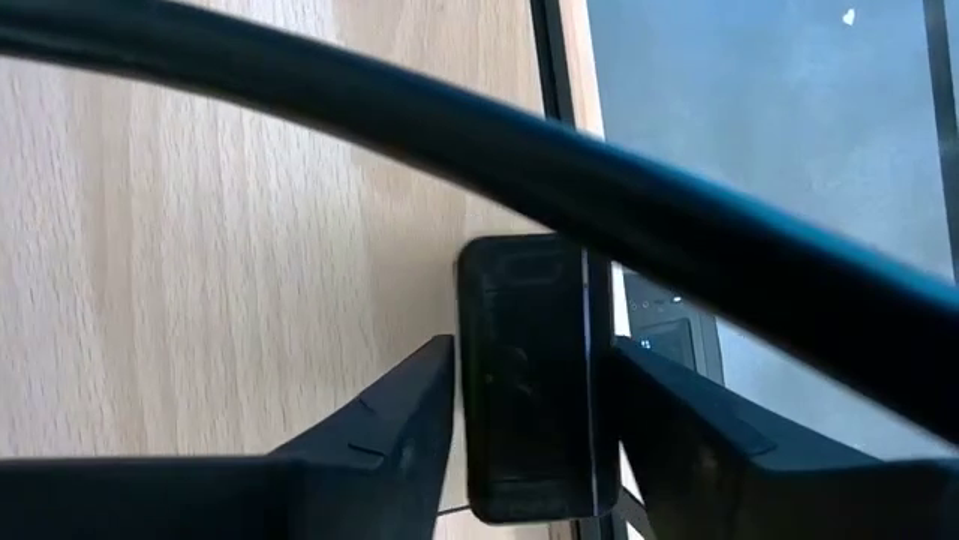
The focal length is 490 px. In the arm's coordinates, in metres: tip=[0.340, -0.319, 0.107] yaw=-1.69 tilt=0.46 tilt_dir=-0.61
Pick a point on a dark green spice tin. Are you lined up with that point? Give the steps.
Dark green spice tin: pixel (523, 374)
Where the gripper would land: (536, 354)
Offset right in the picture ≈ -0.008 m
Offset up in the picture ≈ -0.002 m
Picture right, in the arm's axes = (cos(yaw), sin(yaw)) = (cos(-1.69), sin(-1.69)) = (-0.119, -0.993)
Picture up, in the arm's axes = (-sin(yaw), cos(yaw)) = (0.993, -0.119)
Move = offset right × picture right + offset up × picture up = -0.008 × (-0.119, -0.993) + (-0.002) × (0.993, -0.119) = (-0.001, 0.008) m
Target = tip + move = (0.340, -0.319) + (-0.001, 0.008) = (0.339, -0.311) m
Distance to move = √((-0.001)² + 0.008²) = 0.008 m
Lined up (within 0.02 m)? 0.008 < 0.02, so yes
